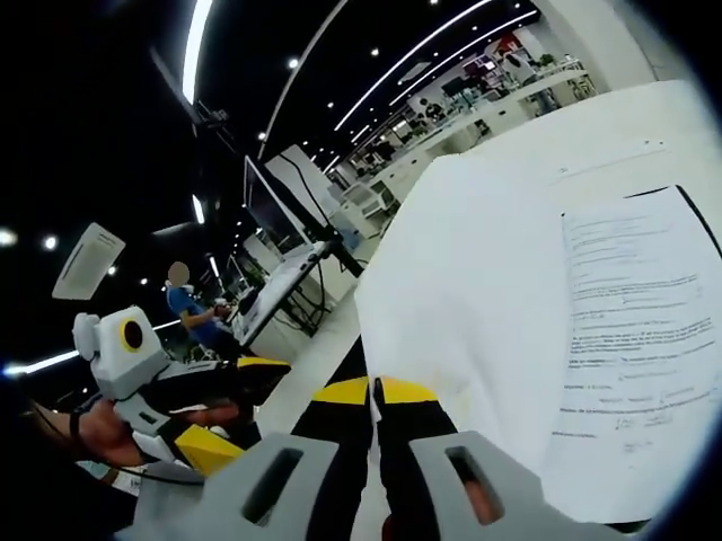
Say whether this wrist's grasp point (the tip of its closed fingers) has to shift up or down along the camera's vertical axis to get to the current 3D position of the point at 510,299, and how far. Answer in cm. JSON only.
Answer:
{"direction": "up", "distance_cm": 3.9}

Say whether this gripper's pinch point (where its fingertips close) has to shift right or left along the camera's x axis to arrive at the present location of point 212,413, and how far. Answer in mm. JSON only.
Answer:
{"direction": "left", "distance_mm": 149}

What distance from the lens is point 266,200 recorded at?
1.530 feet

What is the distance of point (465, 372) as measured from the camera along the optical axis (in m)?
0.183

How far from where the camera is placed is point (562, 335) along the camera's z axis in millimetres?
133

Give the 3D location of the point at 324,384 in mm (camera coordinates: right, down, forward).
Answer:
(-69, 166, 332)

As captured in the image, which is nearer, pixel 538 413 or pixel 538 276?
pixel 538 413

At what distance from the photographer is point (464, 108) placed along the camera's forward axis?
4.112 metres

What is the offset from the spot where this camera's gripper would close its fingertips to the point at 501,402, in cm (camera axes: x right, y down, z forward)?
(9.1, 3.0, 1.0)

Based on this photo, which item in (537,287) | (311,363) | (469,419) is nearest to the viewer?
(469,419)

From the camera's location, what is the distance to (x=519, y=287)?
204 millimetres

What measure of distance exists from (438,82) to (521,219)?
250.80 inches

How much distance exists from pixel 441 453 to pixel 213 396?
0.646ft

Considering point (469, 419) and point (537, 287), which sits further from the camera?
point (537, 287)

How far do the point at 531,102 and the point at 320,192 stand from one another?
4.385m

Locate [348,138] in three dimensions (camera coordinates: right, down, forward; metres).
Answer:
(-0.507, -3.191, 4.851)

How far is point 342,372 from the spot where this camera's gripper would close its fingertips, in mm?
219

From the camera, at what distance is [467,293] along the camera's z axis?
262 millimetres

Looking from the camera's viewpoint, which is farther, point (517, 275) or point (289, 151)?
point (289, 151)

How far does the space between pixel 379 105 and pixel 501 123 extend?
420.7 centimetres

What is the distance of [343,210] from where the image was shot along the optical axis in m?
3.573

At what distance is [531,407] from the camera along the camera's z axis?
11.4cm

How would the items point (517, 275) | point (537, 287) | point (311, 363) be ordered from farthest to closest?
point (311, 363), point (517, 275), point (537, 287)

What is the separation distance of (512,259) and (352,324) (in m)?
0.289

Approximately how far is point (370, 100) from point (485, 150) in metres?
5.381

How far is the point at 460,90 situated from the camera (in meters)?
3.825

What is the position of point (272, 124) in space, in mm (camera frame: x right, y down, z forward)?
(-1584, -2461, 3070)
